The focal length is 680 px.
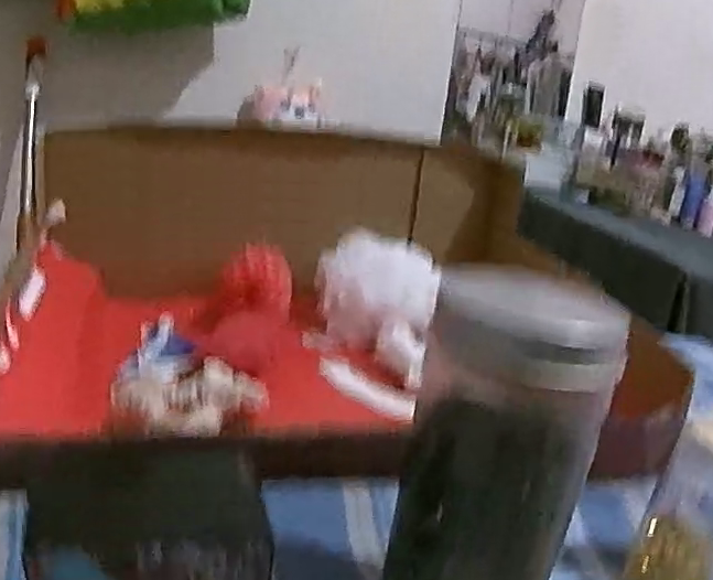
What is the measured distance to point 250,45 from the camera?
126.0 centimetres

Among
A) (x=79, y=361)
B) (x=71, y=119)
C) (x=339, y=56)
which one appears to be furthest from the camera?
(x=339, y=56)

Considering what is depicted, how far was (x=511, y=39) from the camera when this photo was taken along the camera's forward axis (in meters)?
1.396

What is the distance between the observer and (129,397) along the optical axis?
298 millimetres

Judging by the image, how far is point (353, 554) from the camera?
10.04 inches

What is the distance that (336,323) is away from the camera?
46.2cm

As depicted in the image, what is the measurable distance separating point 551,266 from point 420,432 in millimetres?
312

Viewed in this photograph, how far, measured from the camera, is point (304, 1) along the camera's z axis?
126.0cm

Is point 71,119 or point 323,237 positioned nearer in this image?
point 323,237

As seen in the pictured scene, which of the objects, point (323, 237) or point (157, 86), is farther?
point (157, 86)

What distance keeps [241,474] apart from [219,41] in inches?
47.46

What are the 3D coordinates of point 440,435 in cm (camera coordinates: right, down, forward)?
(2.4, 4.0, 18.7)

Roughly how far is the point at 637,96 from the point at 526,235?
0.592m

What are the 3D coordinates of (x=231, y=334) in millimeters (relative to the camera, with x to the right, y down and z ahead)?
(-70, 24, 381)

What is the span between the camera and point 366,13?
4.263 feet

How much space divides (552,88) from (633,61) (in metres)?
0.244

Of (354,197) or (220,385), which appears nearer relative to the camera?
(220,385)

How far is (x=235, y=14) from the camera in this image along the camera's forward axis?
1105 millimetres

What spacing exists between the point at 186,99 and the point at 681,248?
0.928 m

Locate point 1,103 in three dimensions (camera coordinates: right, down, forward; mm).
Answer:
(-656, -400, 1146)

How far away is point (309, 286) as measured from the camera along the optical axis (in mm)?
536

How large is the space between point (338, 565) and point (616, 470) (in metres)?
0.173

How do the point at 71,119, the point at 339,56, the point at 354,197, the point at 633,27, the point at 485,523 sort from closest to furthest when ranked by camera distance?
the point at 485,523 < the point at 354,197 < the point at 71,119 < the point at 339,56 < the point at 633,27
